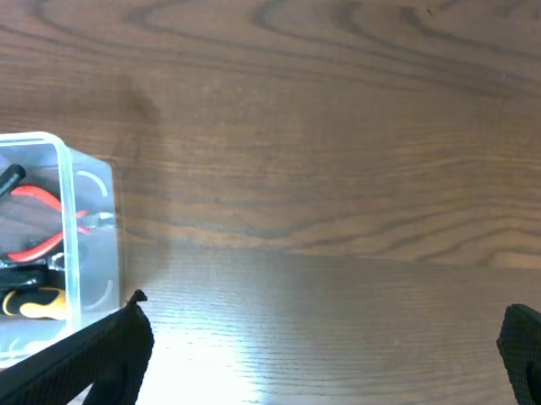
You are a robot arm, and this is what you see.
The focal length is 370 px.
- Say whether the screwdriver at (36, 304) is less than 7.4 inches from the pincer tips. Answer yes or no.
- No.
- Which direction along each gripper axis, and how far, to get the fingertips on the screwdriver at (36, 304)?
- 10.9 inches left, 6.5 inches down, 8.0 inches forward.
